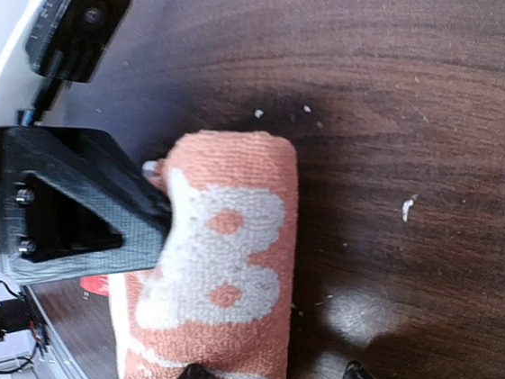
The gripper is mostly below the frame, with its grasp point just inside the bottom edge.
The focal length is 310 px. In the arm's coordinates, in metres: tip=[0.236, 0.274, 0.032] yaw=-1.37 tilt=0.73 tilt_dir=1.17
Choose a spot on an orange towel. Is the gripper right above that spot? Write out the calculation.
Orange towel: pixel (211, 308)
Going straight down, the gripper lands at: (276, 375)
Error right in the picture ~ -0.012 m
Error up in the picture ~ 0.028 m
Picture right, in the arm's axes = (cos(yaw), sin(yaw)) = (cos(-1.37), sin(-1.37)) = (0.199, -0.980)
Picture up, in the arm's axes = (-sin(yaw), cos(yaw)) = (0.980, 0.199)
Move = error right * picture right + error up * picture up = -0.012 * (0.199, -0.980) + 0.028 * (0.980, 0.199) = (0.025, 0.017) m
Goal = tip + move = (0.236, 0.274) + (0.025, 0.017) = (0.261, 0.291) m
Distance to move = sqrt(0.025**2 + 0.017**2) = 0.030 m
Lined up (within 0.02 m)? 0.030 >= 0.02, so no
